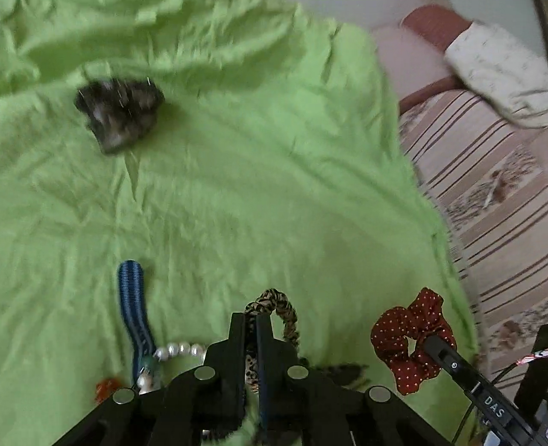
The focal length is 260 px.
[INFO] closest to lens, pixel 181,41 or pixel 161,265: Pixel 161,265
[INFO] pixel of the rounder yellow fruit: No rounder yellow fruit visible
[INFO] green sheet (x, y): 253,180
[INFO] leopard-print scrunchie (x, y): 275,304
